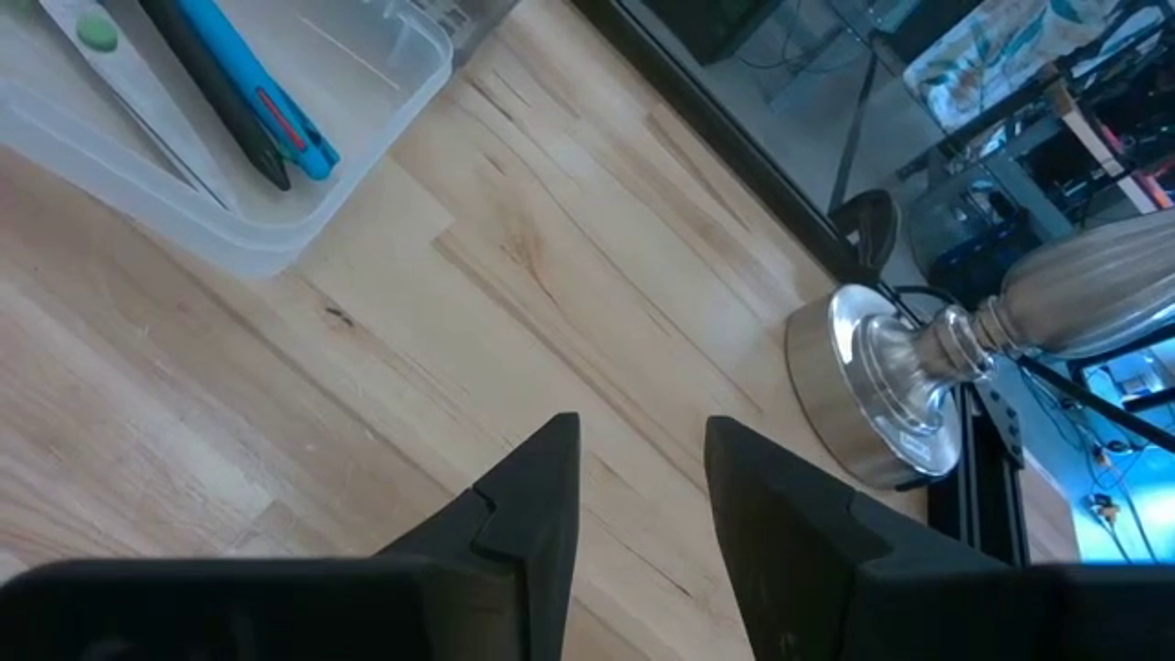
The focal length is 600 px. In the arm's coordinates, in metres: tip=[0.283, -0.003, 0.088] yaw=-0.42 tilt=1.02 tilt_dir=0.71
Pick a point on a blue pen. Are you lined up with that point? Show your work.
Blue pen: pixel (307, 149)
Going straight down, the gripper lands at: (421, 538)
Gap right in the picture ≈ -0.065 m
Gap up in the picture ≈ 0.122 m
Picture right, in the arm's axes = (cos(yaw), sin(yaw)) = (cos(-0.42), sin(-0.42)) = (0.913, -0.408)
Picture up, in the arm's axes = (-sin(yaw), cos(yaw)) = (0.408, 0.913)
Move = gap right × picture right + gap up × picture up = -0.065 × (0.913, -0.408) + 0.122 × (0.408, 0.913) = (-0.010, 0.138) m
Goal = tip + move = (0.283, -0.003) + (-0.010, 0.138) = (0.273, 0.135) m
Length of the move = √((-0.010)² + 0.138²) = 0.138 m
Lined up (within 0.02 m)? 0.138 ≥ 0.02, so no
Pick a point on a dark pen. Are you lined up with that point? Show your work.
Dark pen: pixel (263, 158)
Going straight down, the gripper lands at: (421, 538)
Gap right in the picture ≈ -0.077 m
Gap up in the picture ≈ 0.117 m
Picture right, in the arm's axes = (cos(yaw), sin(yaw)) = (cos(-0.42), sin(-0.42)) = (0.913, -0.408)
Picture up, in the arm's axes = (-sin(yaw), cos(yaw)) = (0.408, 0.913)
Move = gap right × picture right + gap up × picture up = -0.077 × (0.913, -0.408) + 0.117 × (0.408, 0.913) = (-0.023, 0.138) m
Goal = tip + move = (0.283, -0.003) + (-0.023, 0.138) = (0.260, 0.135) m
Length of the move = √((-0.023)² + 0.138²) = 0.140 m
Lined up (within 0.02 m)? 0.140 ≥ 0.02, so no
